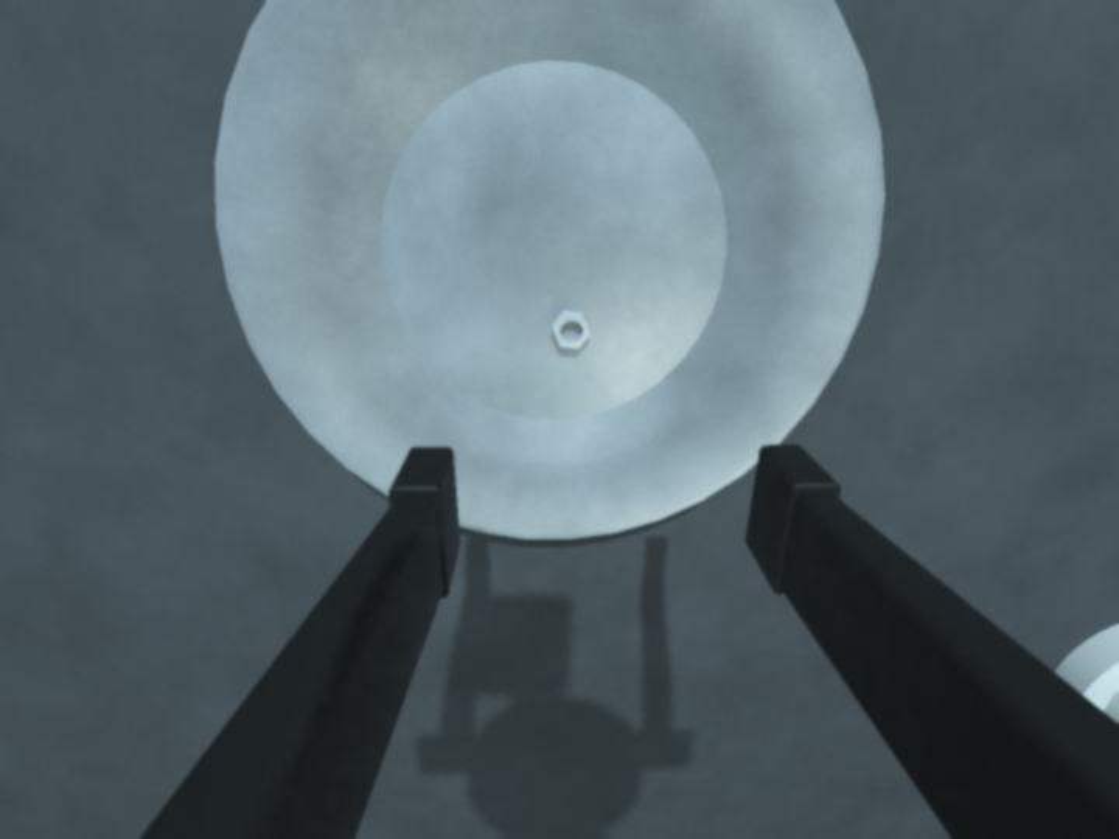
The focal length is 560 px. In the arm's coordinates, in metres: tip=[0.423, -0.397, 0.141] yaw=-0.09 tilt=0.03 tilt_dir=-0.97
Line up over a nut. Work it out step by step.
Nut: at (578, 337)
Where the gripper would land: (573, 356)
Offset right in the picture ≈ 0.002 m
Offset up in the picture ≈ 0.009 m
Picture right, in the arm's axes = (cos(yaw), sin(yaw)) = (cos(-0.09), sin(-0.09)) = (0.996, -0.090)
Picture up, in the arm's axes = (-sin(yaw), cos(yaw)) = (0.090, 0.996)
Move = offset right × picture right + offset up × picture up = 0.002 × (0.996, -0.090) + 0.009 × (0.090, 0.996) = (0.003, 0.009) m
New position = tip + move = (0.423, -0.397) + (0.003, 0.009) = (0.426, -0.388) m
Length of the move = √(0.003² + 0.009²) = 0.009 m
Lined up before moving (within 0.02 m)? 0.009 < 0.02, so yes
